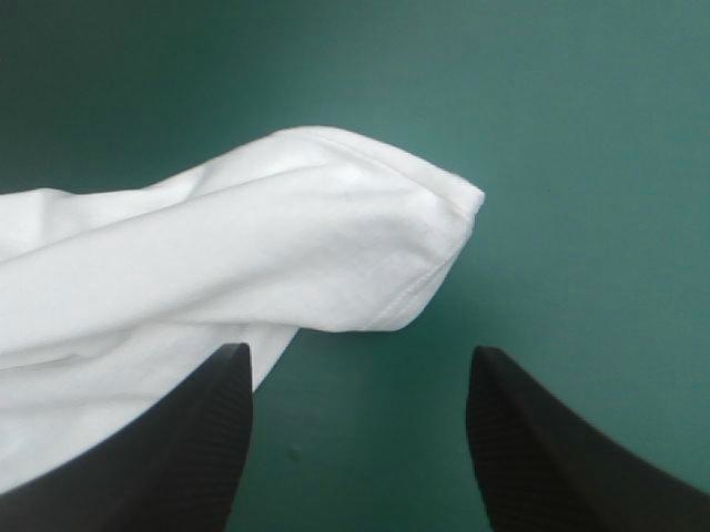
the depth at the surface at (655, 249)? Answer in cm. 21.8 cm.
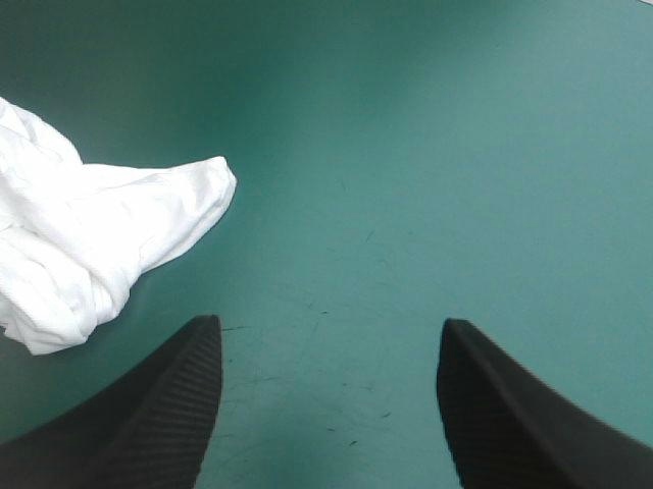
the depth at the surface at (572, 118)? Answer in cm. 51.8 cm.
